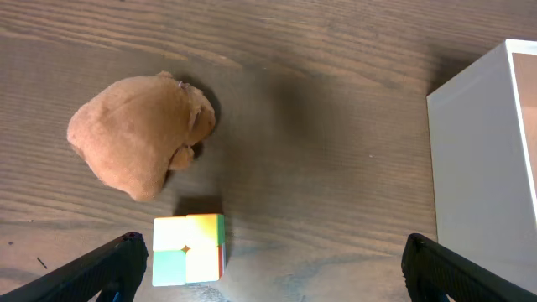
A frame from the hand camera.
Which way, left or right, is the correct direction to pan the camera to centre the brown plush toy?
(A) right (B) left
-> (B)
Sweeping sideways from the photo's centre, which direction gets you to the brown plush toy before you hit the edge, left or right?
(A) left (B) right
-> (A)
